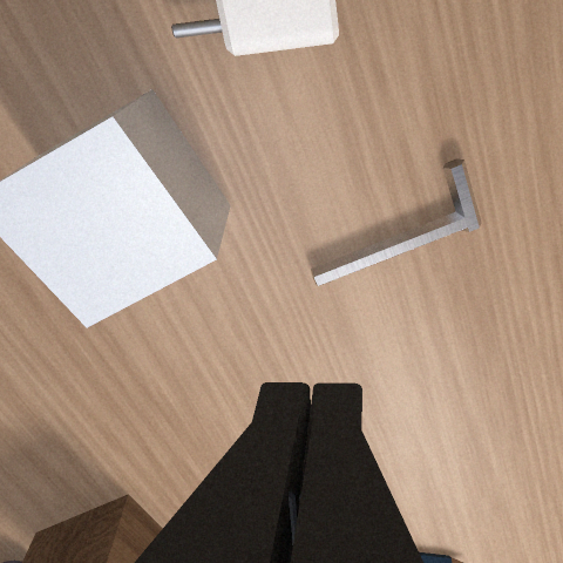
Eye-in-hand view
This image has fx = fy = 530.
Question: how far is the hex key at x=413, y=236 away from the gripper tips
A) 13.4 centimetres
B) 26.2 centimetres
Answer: A

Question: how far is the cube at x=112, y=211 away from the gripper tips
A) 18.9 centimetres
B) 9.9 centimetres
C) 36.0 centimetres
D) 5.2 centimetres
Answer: B

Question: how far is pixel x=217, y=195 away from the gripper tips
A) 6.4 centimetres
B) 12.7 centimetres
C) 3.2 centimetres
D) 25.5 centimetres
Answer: B

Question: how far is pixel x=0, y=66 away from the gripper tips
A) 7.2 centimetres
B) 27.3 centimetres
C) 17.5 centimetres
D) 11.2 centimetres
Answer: C

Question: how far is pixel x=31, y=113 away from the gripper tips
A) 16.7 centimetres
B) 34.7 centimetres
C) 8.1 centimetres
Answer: A

